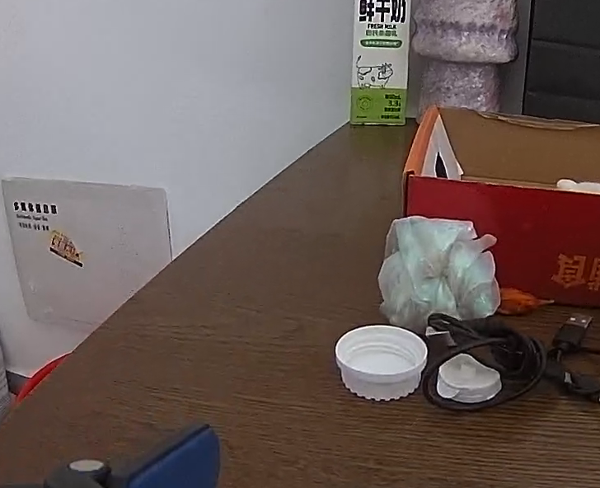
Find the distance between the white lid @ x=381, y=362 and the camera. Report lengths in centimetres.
Roughly 27.2 cm
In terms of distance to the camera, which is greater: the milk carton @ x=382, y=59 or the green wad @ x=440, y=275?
The milk carton
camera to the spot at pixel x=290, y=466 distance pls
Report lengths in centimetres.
Roughly 23.4 cm
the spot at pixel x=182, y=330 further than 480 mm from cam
Nope
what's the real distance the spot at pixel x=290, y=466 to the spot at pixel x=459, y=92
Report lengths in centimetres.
Roughly 60.4 cm
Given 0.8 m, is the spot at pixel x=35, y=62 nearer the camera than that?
Nope
